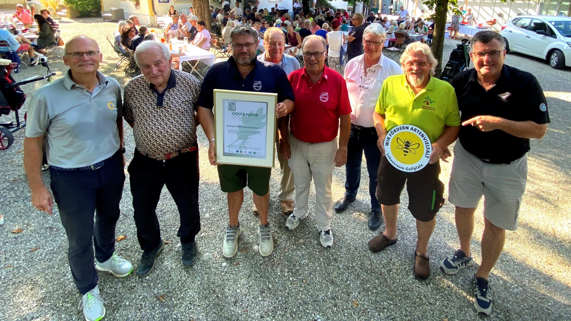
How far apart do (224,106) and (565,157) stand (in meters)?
5.78

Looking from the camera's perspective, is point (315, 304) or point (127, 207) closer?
point (315, 304)

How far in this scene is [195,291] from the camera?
109 inches

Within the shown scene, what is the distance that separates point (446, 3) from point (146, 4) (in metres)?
19.5

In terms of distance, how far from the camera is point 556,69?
11750 mm

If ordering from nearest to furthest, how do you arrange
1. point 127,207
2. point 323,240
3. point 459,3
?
point 323,240, point 127,207, point 459,3

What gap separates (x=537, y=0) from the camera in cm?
2362

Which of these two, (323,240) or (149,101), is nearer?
(149,101)

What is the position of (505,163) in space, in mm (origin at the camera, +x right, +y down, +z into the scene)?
(1584, 23, 2383)

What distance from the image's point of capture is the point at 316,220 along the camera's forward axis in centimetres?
333

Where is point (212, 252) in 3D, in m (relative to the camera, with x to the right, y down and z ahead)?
(-0.71, 0.89, 3.21)

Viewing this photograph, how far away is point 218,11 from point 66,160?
67.2ft

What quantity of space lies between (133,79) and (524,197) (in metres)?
4.75

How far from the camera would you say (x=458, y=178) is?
106 inches

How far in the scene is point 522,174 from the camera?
2379mm

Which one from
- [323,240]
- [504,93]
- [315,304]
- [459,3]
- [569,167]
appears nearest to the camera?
[504,93]

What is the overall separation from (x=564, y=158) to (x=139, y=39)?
9.52m

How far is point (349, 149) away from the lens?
140 inches

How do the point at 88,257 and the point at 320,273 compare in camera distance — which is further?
the point at 320,273

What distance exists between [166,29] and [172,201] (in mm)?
10853

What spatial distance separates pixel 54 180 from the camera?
225cm

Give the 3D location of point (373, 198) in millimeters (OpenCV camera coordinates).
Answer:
(980, 421, 3678)

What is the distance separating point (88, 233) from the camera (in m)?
2.39
